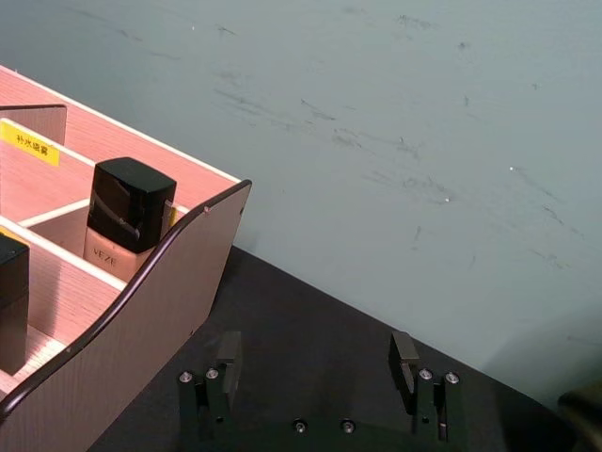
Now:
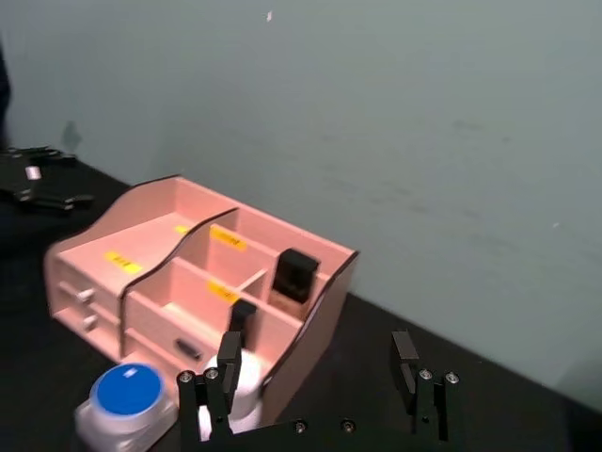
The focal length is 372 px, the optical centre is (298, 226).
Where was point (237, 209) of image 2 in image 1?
[62, 107]
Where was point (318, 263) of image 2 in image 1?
[171, 184]
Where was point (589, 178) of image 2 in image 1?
[557, 107]
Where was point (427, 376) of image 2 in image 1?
on the gripper
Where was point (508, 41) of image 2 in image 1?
out of view
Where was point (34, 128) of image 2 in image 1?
out of view
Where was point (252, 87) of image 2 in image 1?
out of view
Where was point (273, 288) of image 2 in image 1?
[88, 226]
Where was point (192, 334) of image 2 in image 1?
out of view
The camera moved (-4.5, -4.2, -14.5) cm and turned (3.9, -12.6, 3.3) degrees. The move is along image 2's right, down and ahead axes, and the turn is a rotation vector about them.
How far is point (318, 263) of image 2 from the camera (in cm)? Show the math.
Same point in image 1: (171, 184)
Lens distortion: small
With the camera's turn undone = (171, 184) rotated by (-3.9, 12.6, -3.3) degrees = (256, 216)
Disparity in x = 256 - 318 = -62 px
Pixels from centre = 256 - 298 = -42 px
Depth = (focal length * move right - pixels from centre * move ahead) / disparity = (372 * (-4.5) - (-42) * (-14.5)) / (-62) = (-1674 - 609) / (-62) = -2283 / (-62) = 36.8 cm
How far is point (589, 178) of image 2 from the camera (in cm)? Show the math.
Same point in image 1: (557, 107)
Lens distortion: small
With the camera's turn undone = (557, 107) rotated by (-3.9, 12.6, -3.3) degrees = (686, 93)
Disparity in x = 686 - 589 = 97 px
Pixels from centre = 686 - 298 = 388 px
Depth = (focal length * move right - pixels from centre * move ahead) / disparity = (372 * (-4.5) - 388 * (-14.5)) / 97 = (-1674 - (-5626)) / 97 = 3952 / 97 = 40.7 cm
